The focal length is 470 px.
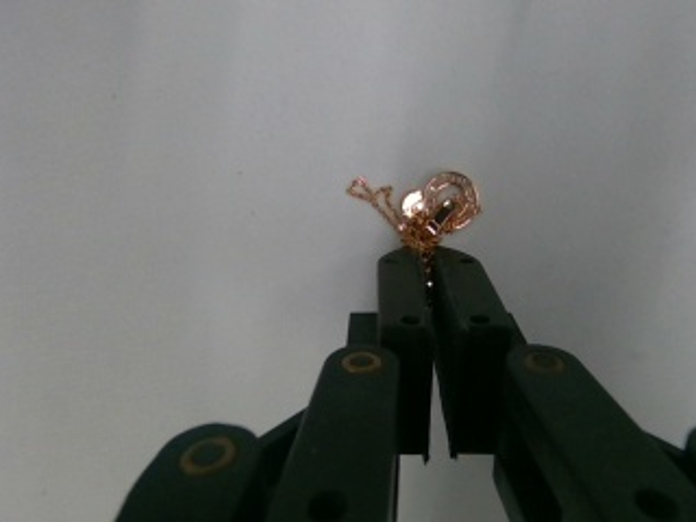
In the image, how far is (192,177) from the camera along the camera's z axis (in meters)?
0.109

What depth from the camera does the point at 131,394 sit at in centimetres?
12.4

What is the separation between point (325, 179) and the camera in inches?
4.14

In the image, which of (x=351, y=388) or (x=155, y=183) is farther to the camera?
(x=155, y=183)

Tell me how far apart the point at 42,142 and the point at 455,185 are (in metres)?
0.094

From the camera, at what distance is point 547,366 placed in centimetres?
6.8

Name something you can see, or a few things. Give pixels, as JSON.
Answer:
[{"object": "rose-gold necklace", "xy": [427, 209]}]

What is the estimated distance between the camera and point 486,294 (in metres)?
0.079

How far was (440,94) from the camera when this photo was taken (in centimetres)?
9.8

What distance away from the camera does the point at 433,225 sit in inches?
4.09

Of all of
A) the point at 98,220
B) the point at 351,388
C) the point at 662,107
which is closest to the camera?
the point at 351,388

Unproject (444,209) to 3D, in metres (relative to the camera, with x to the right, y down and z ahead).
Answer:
(0.021, -0.011, 0.103)

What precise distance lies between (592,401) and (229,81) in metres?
0.092

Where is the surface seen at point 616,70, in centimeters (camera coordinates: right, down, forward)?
(5.5, -3.9, 9.3)

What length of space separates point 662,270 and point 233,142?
10.0 centimetres

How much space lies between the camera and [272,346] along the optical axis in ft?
0.381

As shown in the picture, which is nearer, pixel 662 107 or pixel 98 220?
pixel 662 107
